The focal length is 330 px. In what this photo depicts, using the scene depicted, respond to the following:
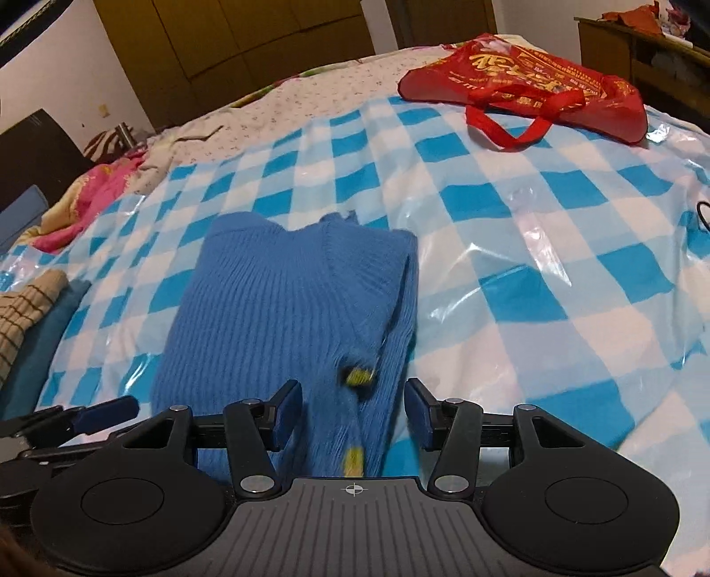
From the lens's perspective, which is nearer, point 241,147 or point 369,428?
point 369,428

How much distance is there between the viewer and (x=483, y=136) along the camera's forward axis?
32.6cm

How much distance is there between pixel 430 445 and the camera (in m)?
0.09

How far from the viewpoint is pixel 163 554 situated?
1.33 inches

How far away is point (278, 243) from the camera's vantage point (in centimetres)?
28.2

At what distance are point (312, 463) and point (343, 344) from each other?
6.2 centimetres

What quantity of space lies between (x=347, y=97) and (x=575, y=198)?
21.74 inches

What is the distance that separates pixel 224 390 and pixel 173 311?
172 millimetres

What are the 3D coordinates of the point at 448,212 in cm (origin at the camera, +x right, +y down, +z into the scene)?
(7.8, -7.8, 26.4)

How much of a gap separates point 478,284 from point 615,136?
32.3cm

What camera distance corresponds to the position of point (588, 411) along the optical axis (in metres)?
0.12

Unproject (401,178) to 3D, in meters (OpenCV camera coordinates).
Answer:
(0.048, -0.135, 0.328)

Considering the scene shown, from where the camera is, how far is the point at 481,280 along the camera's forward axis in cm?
22.3

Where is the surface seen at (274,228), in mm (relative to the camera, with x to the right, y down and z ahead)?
(-76, -72, 295)

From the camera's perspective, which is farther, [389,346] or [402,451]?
[389,346]

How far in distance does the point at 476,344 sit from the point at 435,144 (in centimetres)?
26.6

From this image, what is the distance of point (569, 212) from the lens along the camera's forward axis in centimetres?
23.9

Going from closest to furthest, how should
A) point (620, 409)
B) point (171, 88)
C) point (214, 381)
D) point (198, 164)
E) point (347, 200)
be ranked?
point (620, 409) < point (214, 381) < point (347, 200) < point (198, 164) < point (171, 88)

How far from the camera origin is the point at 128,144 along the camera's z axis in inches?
48.18

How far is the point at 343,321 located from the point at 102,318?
0.36 m

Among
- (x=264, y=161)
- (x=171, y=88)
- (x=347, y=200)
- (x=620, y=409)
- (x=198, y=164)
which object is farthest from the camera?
(x=171, y=88)

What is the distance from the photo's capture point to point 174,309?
0.995 ft

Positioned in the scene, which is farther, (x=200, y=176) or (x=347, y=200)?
(x=200, y=176)
